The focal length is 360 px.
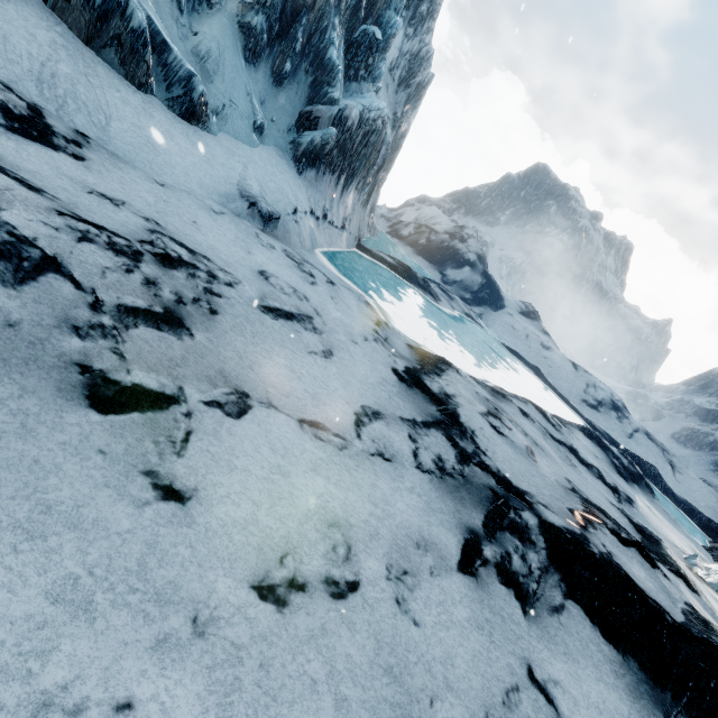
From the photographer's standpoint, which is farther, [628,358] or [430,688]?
[628,358]

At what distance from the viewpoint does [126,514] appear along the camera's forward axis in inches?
102

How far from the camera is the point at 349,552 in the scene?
3496mm

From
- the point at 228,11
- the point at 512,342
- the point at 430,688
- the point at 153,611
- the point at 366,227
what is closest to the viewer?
the point at 153,611

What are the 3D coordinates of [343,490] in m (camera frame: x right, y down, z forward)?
(-0.17, 1.51, 4.11)

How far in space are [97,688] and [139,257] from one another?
426 centimetres

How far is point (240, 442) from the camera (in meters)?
3.65

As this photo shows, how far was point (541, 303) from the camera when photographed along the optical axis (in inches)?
3027

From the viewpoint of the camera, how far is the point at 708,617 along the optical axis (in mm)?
6680

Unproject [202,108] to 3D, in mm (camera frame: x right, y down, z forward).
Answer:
(-4148, -6646, 9516)

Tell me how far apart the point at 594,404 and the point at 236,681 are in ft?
122

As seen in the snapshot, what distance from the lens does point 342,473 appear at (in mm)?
4301

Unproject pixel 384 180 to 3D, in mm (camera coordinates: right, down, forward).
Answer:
(2090, -14813, 29719)

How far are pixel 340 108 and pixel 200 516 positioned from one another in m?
15.9

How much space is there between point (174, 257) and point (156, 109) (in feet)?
19.8

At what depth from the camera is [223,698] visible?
2.18 m

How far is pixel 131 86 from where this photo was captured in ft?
26.9

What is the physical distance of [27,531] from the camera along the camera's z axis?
2203 mm

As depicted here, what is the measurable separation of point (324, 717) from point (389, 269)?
21678 mm

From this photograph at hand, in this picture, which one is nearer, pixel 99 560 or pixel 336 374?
pixel 99 560

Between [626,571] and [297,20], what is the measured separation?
678 inches

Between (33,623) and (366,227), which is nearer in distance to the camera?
(33,623)

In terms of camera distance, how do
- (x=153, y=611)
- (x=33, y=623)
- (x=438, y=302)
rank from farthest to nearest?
(x=438, y=302), (x=153, y=611), (x=33, y=623)
